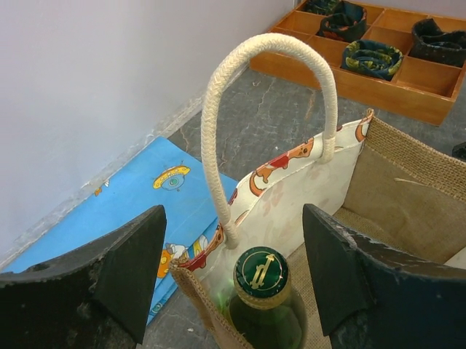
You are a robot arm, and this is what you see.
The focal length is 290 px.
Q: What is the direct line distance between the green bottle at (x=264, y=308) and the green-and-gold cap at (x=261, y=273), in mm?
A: 18 mm
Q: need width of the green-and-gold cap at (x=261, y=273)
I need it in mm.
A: 25 mm
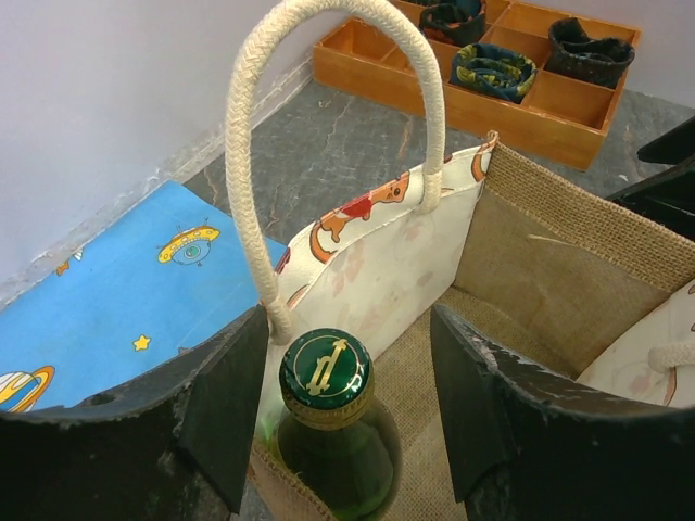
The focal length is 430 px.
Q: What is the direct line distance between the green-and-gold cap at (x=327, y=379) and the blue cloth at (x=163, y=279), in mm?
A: 279 mm
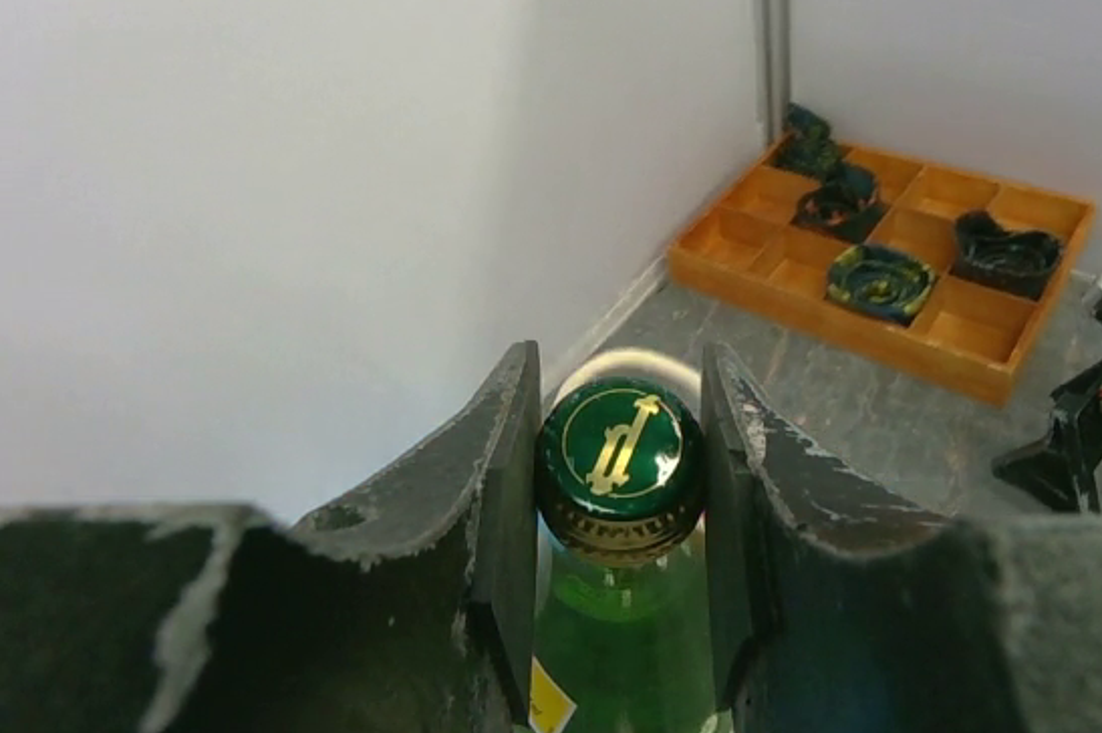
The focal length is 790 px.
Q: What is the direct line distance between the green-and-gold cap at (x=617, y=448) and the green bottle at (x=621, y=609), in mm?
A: 40 mm
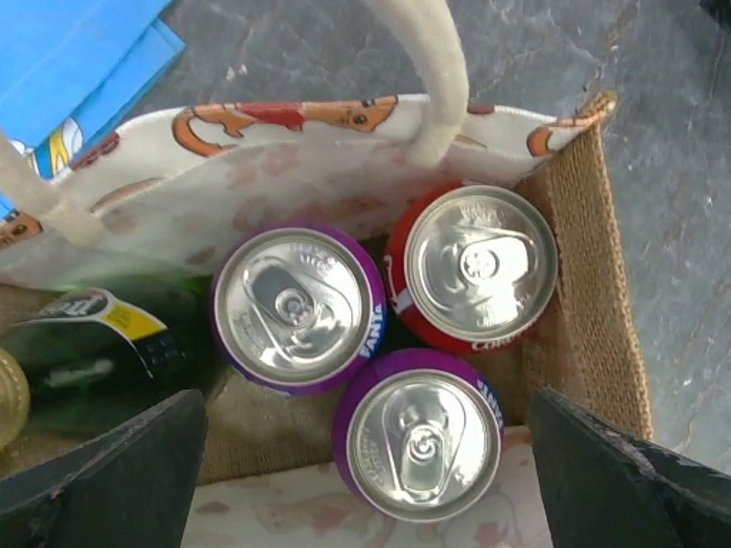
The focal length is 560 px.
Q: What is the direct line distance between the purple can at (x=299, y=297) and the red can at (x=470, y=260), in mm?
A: 61 mm
